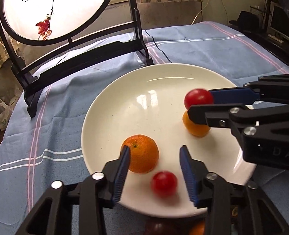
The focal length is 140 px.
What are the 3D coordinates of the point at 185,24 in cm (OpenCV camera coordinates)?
(31.3, -74.4, 91.8)

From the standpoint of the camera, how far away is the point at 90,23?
0.265 m

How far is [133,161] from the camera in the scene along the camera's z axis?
148 mm

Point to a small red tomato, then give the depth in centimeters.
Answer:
[164, 183], 12.8 centimeters

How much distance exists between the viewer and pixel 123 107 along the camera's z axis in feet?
0.799

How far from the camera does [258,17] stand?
66.1cm

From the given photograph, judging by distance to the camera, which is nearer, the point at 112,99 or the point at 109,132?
the point at 109,132

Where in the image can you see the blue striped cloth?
[41, 138]

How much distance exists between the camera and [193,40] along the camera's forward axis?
412 millimetres

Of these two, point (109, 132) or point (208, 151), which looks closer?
point (208, 151)

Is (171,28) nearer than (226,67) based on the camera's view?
No

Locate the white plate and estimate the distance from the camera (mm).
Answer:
(119, 110), 239 mm

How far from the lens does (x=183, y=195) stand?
14.0cm

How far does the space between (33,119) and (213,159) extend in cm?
39.4

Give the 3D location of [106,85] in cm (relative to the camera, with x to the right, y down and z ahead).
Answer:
(-8.7, -7.3, 31.1)

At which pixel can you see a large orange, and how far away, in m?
(141, 153), 0.149 m

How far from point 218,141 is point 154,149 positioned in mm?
94

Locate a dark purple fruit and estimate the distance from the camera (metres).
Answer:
[159,232], 0.100 metres

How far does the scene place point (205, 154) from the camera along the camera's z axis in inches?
6.72

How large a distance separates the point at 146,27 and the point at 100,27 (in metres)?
0.346

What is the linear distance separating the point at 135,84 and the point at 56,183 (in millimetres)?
221

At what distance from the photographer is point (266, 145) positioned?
0.158 feet
